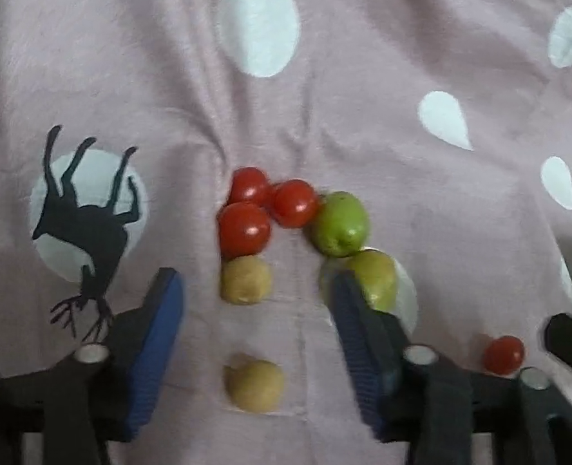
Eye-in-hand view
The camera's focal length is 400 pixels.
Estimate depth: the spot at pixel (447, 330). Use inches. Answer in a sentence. Measured from the camera, the spot at pixel (447, 330) is 9.3 inches away.
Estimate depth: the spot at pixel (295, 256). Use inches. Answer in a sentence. Measured from the camera, the spot at pixel (295, 256) is 9.1 inches away.
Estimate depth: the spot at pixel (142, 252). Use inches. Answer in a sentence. Measured from the camera, the spot at pixel (142, 252) is 7.1 inches away.
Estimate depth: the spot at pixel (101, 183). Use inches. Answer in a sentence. Measured from the camera, the spot at pixel (101, 183) is 7.4 inches away.
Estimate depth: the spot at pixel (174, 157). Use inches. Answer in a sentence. Measured from the camera, the spot at pixel (174, 157) is 7.8 inches away.
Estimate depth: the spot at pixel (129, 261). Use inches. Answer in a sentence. Measured from the camera, the spot at pixel (129, 261) is 7.0 inches away.
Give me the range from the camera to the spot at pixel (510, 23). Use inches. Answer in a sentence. In this image, the depth of the spot at pixel (510, 23) is roughly 10.4 inches.
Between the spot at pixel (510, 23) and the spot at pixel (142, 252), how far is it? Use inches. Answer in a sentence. The spot at pixel (510, 23) lies at a distance from the spot at pixel (142, 252) of about 13.0 inches.
